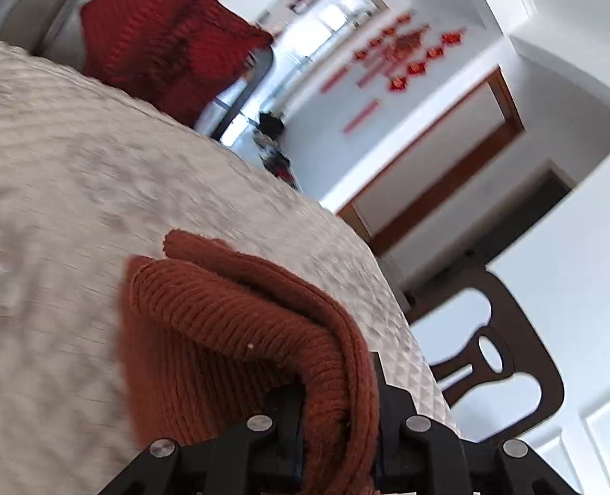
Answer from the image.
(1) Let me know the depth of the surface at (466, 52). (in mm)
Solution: Maybe 1870 millimetres.
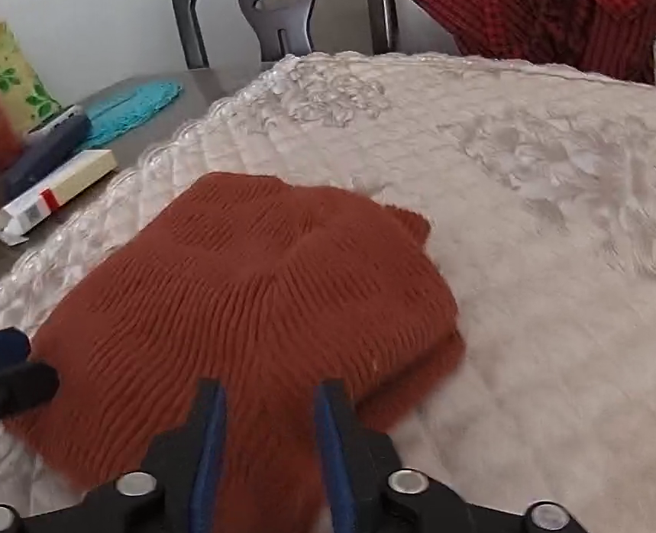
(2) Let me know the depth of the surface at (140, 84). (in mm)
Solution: Maybe 675 millimetres.
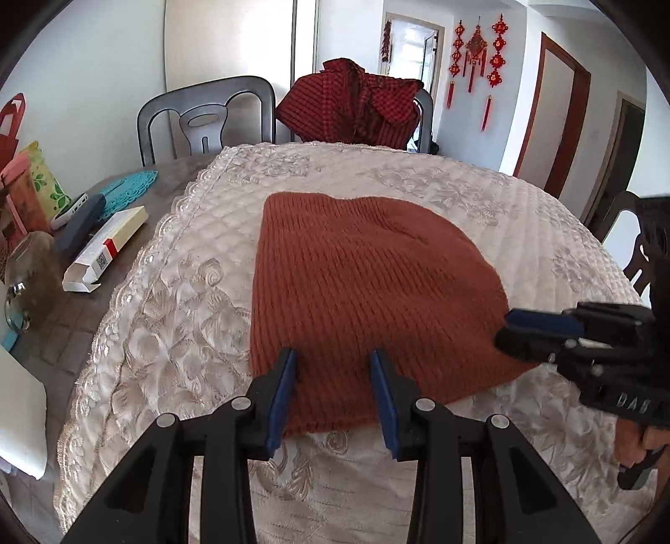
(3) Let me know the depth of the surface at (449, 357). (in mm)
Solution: Maybe 113 millimetres.
